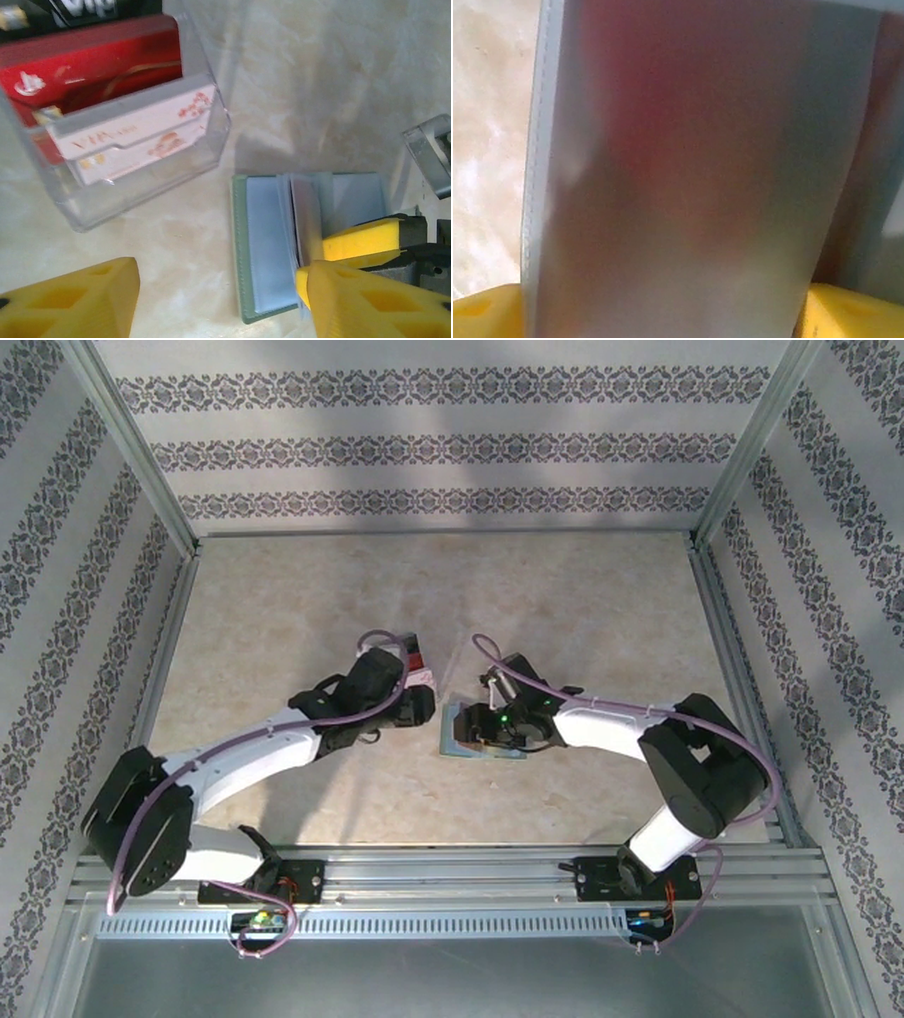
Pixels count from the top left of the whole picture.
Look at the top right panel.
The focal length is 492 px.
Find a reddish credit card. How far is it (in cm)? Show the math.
Position in the image: (676, 69)
Endpoints: (540, 183), (828, 228)
Span in the image = sqrt((828 - 540)**2 + (228 - 183)**2) = 291 px
Actual span ~ 4.9 cm
Depth = focal length * actual span / span in the image = 492 * 4.9 / 291 = 8.3 cm
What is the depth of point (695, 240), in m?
0.08
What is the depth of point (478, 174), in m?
0.16
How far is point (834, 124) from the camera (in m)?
0.08
